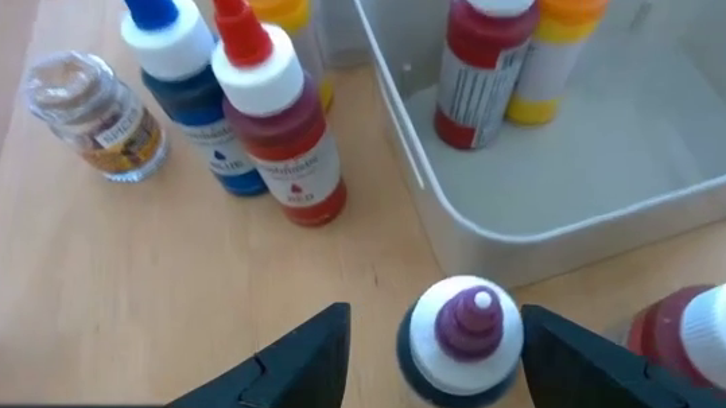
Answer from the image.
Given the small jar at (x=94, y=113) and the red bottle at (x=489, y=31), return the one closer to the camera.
the red bottle
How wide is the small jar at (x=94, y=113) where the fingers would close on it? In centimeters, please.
about 4 cm
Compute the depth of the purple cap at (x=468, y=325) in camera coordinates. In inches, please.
about 4 in
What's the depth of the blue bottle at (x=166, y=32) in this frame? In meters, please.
about 0.15 m
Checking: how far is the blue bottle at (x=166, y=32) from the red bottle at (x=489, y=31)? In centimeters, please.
about 11 cm
